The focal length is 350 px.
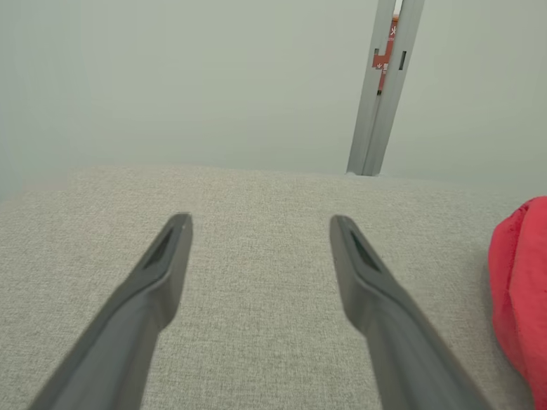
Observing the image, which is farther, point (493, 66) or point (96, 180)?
point (493, 66)

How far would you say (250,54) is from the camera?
2.208ft

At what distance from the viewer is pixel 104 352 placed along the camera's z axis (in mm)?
61

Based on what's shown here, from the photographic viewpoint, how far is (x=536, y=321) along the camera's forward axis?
0.671 feet

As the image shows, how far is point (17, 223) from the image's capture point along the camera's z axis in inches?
13.28

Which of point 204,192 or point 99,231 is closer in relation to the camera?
point 99,231

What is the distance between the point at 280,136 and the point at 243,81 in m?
0.14

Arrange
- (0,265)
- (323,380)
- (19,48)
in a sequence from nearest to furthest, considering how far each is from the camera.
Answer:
(323,380), (0,265), (19,48)

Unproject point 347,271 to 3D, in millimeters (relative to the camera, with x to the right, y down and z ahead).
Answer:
(19, 17, 91)

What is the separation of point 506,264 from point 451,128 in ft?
1.89

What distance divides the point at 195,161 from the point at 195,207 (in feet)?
1.45

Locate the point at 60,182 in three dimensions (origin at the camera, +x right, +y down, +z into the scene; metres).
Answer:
(-0.274, -0.029, 0.420)

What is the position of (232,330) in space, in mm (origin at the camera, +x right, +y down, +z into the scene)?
(-29, 87, 237)

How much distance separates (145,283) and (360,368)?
0.19 m

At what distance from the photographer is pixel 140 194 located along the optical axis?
1.281 feet

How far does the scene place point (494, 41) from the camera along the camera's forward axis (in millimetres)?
663

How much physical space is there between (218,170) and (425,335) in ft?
1.37

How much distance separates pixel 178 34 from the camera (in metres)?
0.65

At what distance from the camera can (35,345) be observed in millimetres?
216

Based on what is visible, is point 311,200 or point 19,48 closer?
point 311,200

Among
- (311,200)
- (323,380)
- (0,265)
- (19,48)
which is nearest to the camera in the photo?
(323,380)

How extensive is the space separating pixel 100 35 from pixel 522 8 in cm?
79.2

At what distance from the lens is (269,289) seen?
0.27 meters
